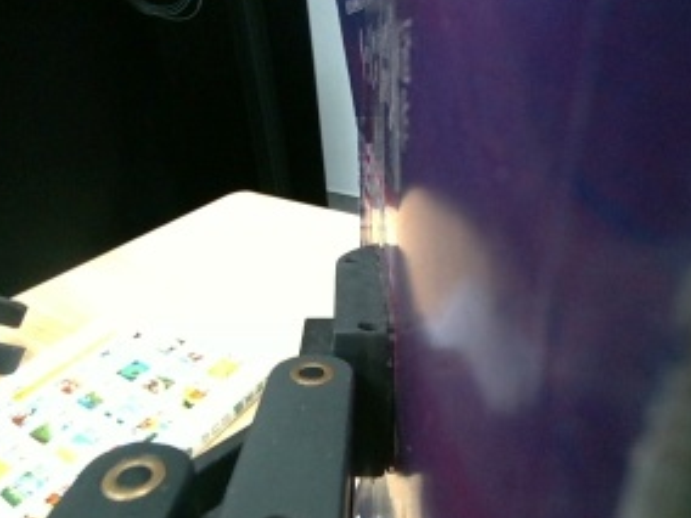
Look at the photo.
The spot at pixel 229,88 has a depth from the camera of 174 cm.
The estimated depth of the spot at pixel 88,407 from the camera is 41 cm.
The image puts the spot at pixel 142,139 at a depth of 163 cm.
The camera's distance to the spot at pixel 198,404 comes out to 40 cm.
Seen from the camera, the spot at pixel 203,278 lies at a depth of 59 cm.
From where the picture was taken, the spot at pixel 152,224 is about 177 cm away.
